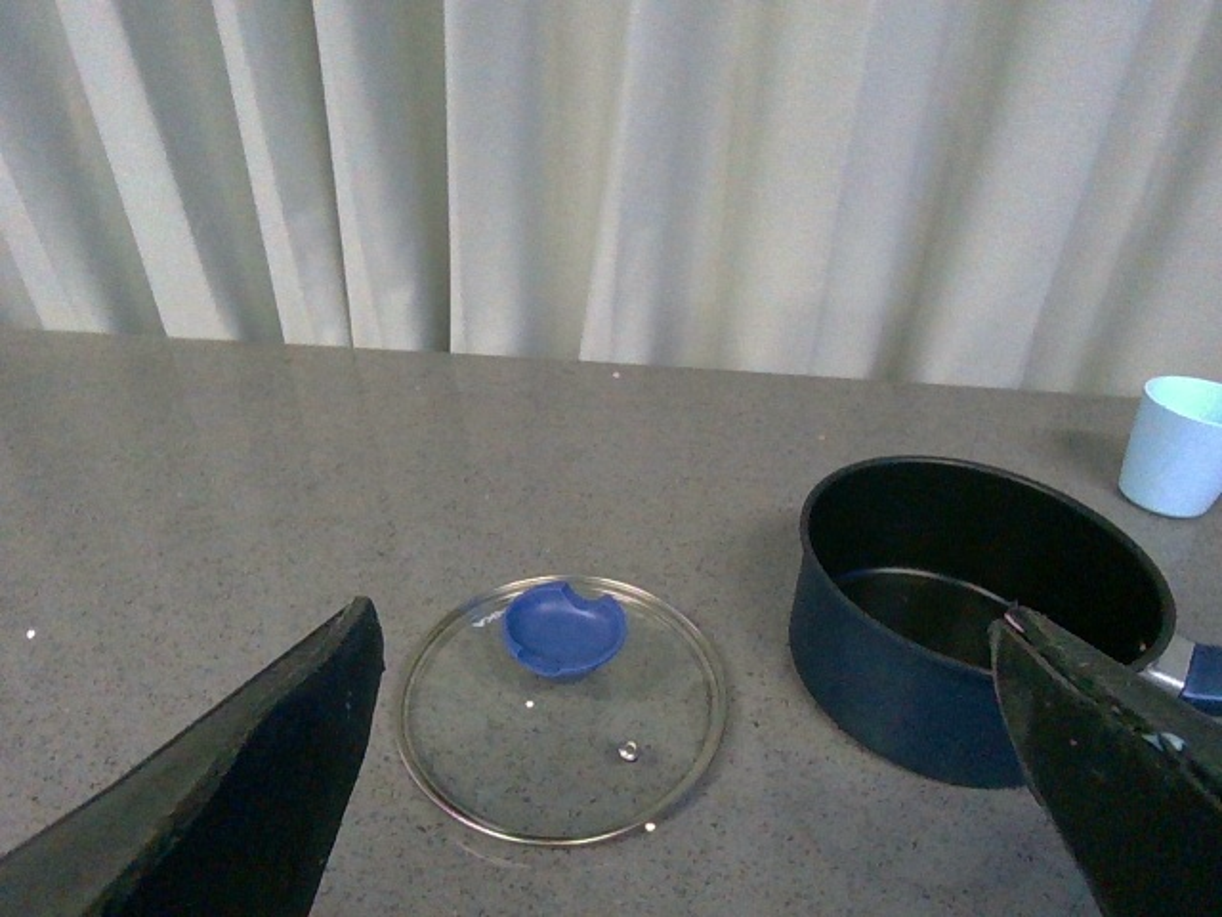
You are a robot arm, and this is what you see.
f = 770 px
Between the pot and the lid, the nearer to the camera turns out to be the lid.
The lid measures 0.17 m across.
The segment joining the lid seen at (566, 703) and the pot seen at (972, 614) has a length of 0.25 m.
